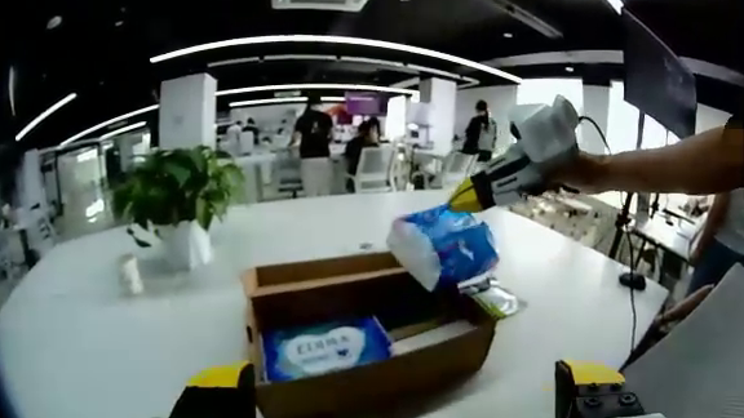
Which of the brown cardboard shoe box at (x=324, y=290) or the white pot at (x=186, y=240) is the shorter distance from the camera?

the brown cardboard shoe box

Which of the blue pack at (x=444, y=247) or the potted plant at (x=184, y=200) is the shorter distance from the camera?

the blue pack

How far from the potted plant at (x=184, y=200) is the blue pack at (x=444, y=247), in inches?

approximately 21.5 in

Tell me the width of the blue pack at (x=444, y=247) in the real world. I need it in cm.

approximately 11.7 cm

